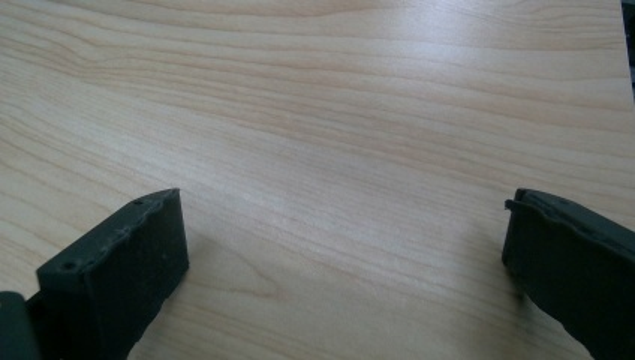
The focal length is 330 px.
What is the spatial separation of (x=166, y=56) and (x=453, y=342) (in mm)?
144

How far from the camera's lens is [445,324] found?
0.285 ft

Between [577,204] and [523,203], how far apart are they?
10 mm

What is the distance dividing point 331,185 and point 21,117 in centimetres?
11.8

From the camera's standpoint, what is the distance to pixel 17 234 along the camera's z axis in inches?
3.93

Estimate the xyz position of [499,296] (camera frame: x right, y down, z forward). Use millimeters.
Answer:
(51, 32, 90)

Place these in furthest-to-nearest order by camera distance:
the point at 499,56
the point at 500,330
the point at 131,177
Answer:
the point at 499,56
the point at 131,177
the point at 500,330

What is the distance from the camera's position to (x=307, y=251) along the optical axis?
0.096 meters

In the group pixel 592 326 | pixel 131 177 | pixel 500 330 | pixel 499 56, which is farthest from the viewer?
pixel 499 56

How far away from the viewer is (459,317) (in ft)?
0.288

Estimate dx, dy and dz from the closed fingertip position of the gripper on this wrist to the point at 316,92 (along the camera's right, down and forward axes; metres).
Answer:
(-0.009, -0.040, 0.011)

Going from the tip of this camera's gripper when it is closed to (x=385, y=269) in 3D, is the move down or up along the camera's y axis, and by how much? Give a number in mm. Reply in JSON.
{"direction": "down", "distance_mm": 19}

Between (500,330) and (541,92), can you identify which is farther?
(541,92)

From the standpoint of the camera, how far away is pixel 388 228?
0.099 m

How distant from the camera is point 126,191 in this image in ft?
0.348

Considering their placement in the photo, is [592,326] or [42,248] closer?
[592,326]

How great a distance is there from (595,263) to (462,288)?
0.037m

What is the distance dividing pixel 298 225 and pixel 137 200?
45 mm

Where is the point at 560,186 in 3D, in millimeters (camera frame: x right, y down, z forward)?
(79, 2, 105)

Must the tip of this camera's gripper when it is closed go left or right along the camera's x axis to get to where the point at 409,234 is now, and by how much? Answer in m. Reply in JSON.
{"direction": "right", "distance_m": 0.019}

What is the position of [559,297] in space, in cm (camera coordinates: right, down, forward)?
(5.1, 2.5, 6.8)

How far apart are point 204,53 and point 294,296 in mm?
103

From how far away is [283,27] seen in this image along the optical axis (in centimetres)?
14.0

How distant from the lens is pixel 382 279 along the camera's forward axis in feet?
0.303

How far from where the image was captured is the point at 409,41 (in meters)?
0.136

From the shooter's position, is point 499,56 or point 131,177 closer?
point 131,177

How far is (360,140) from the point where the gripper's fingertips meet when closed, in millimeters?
21
